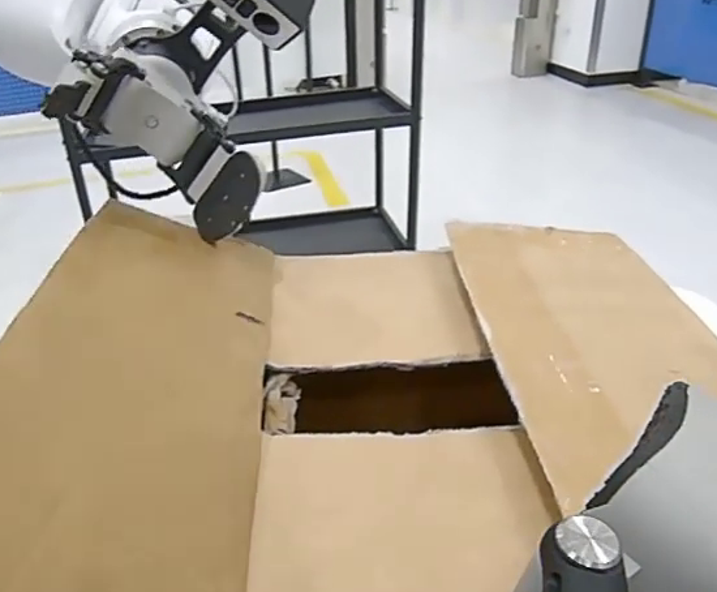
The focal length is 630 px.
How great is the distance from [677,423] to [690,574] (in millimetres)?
20

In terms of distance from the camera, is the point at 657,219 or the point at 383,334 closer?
the point at 383,334

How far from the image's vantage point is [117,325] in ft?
0.997

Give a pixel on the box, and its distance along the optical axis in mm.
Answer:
(385, 526), 229 mm

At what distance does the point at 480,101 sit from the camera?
423.0cm

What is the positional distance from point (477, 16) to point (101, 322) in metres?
5.444

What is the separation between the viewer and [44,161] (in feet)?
11.616

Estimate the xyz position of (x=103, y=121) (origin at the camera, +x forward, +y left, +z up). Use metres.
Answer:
(0.386, 0.162, 0.107)

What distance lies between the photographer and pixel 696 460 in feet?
0.264

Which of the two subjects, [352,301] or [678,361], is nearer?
[678,361]

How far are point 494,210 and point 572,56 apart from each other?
2608 mm

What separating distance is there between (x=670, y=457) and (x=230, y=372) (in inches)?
9.74

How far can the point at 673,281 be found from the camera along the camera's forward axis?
7.104 ft

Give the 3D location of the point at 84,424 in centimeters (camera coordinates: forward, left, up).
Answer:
(24.4, 11.5, -5.3)

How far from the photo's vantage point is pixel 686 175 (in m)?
3.003

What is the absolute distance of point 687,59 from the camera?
4.185 m

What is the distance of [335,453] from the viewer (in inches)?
10.29

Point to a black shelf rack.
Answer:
(346,110)

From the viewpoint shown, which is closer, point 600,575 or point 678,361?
point 600,575
